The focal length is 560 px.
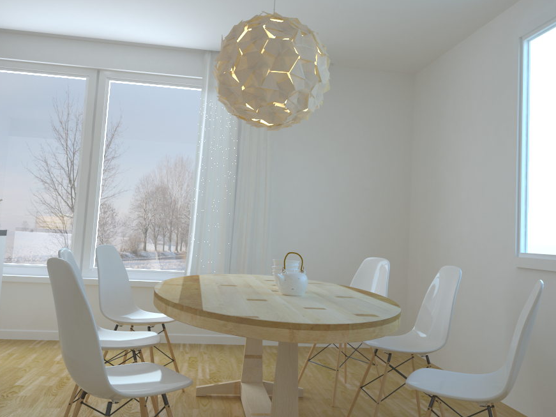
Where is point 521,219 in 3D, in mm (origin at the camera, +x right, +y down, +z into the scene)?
(1557, 73, 3597)

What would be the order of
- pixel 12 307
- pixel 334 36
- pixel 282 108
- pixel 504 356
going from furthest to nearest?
pixel 12 307, pixel 334 36, pixel 504 356, pixel 282 108

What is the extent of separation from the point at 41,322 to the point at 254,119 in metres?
3.13

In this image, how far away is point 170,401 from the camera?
342cm

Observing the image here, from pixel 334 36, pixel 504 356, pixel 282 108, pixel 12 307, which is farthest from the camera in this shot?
pixel 12 307

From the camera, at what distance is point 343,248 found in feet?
17.9

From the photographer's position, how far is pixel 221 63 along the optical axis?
9.67 feet

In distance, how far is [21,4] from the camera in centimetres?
438

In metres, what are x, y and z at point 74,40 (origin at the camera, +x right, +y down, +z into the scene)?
(-1.87, -1.54, 5.15)

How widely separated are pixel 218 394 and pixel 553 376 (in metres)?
1.98

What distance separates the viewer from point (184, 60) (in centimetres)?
529

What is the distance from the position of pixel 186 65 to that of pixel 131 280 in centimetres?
205

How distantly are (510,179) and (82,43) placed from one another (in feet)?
12.7

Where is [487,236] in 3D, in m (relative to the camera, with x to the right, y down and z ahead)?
(1.51, 0.20, 4.06)

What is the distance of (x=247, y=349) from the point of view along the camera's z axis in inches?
141

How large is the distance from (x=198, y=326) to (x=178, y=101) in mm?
3607

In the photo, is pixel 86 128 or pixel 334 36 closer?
pixel 334 36

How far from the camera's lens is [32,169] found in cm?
515

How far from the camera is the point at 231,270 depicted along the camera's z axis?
17.0 ft

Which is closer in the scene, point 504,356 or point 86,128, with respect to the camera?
point 504,356

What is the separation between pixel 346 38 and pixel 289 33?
2.04m

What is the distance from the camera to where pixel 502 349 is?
3.80 m
